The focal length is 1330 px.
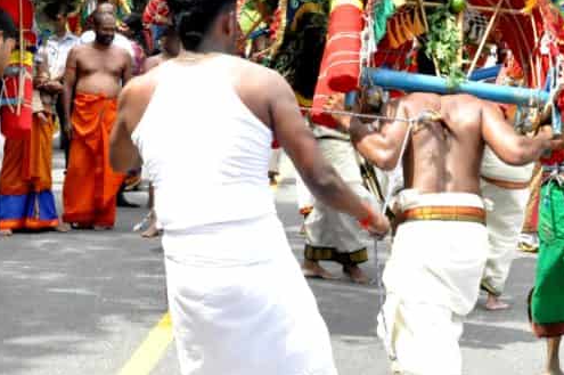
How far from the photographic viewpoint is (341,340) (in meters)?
7.97

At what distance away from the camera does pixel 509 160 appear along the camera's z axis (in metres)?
5.53

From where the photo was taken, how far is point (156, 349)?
24.5 feet

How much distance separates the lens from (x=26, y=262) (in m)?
10.3

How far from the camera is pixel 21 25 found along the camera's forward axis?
733 centimetres

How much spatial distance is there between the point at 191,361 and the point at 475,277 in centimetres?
171

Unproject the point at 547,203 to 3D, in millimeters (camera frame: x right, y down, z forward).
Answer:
(1413, 83, 7204)

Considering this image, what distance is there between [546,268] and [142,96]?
354cm

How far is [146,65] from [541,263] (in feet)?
16.7

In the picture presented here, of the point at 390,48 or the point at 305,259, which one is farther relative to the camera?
the point at 305,259

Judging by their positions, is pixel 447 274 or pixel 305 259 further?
pixel 305 259

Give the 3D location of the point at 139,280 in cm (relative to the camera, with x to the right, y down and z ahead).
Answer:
(-103, 68, 965)

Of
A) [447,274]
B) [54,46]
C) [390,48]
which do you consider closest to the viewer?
[447,274]

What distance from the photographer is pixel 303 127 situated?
4.14m

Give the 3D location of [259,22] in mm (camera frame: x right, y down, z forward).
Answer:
(-175, -1277, 10249)

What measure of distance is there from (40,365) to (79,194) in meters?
5.34

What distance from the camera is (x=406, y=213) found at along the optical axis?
562 centimetres

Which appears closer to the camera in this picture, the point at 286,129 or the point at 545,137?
the point at 286,129

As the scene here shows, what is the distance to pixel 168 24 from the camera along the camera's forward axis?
31.5 ft

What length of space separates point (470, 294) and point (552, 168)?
1868 mm

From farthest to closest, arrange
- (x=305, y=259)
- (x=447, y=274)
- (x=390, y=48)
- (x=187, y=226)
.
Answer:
(x=305, y=259) > (x=390, y=48) > (x=447, y=274) > (x=187, y=226)

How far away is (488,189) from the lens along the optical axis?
1000 cm

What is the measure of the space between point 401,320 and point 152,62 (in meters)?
5.83
